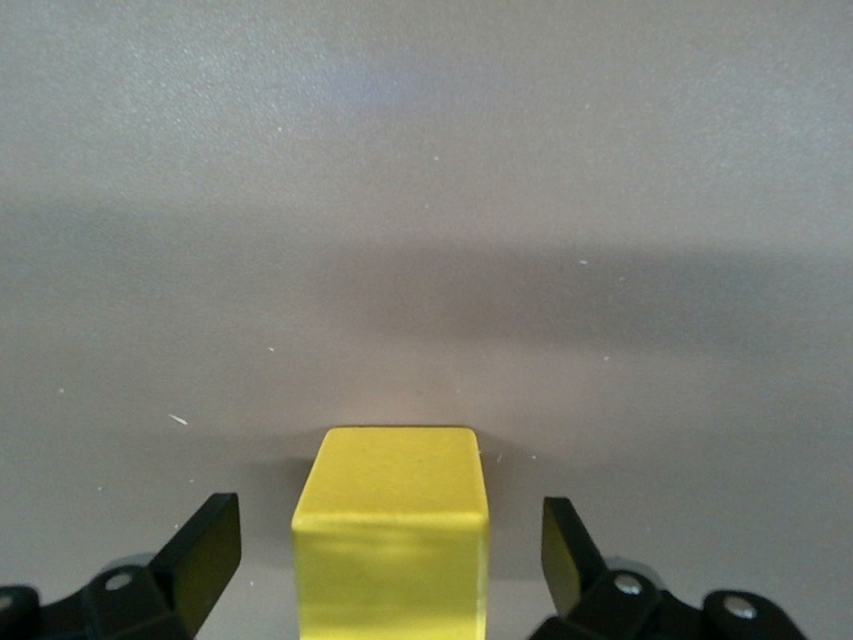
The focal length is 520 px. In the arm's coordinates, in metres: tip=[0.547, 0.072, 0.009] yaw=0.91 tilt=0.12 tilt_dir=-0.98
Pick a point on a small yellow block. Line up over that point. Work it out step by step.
Small yellow block: at (392, 535)
Going straight down, the gripper lands at: (395, 509)
Gap right in the picture ≈ 0.003 m
Gap up in the picture ≈ 0.015 m, after correcting for the viewing angle (in raw pixels, the point is below the landing spot)
Picture right, in the arm's axes = (cos(yaw), sin(yaw)) = (cos(0.91), sin(0.91)) = (0.614, 0.790)
Picture up, in the arm's axes = (-sin(yaw), cos(yaw)) = (-0.790, 0.614)
Move = gap right × picture right + gap up × picture up = 0.003 × (0.614, 0.790) + 0.015 × (-0.790, 0.614) = (-0.010, 0.012) m
Goal = tip + move = (0.547, 0.072) + (-0.010, 0.012) = (0.537, 0.084) m
Length of the move = √((-0.010)² + 0.012²) = 0.016 m
Lined up before moving (within 0.02 m)? 0.016 < 0.02, so yes
